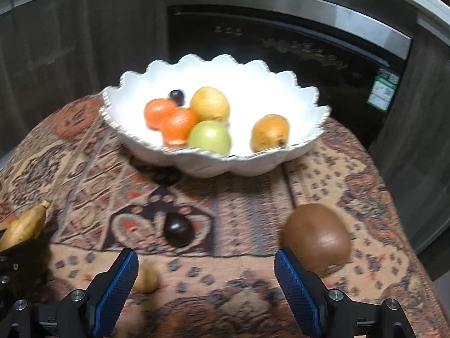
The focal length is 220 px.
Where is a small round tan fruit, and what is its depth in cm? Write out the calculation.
Position in the image: (209, 103)
Edges: (190, 102), (230, 106)
Span in pixels = sqrt((230 - 190)^2 + (106 - 102)^2) = 40 px
True span ≈ 4.9 cm
Distance = focal length * true span / span in pixels = 220 * 4.9 / 40 = 26.9 cm
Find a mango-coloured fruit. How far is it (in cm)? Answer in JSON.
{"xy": [270, 132], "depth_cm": 22.8}
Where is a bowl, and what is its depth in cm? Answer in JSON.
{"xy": [256, 92], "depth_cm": 32.4}
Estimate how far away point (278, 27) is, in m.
0.345
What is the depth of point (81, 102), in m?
0.372
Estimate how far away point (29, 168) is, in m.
0.239
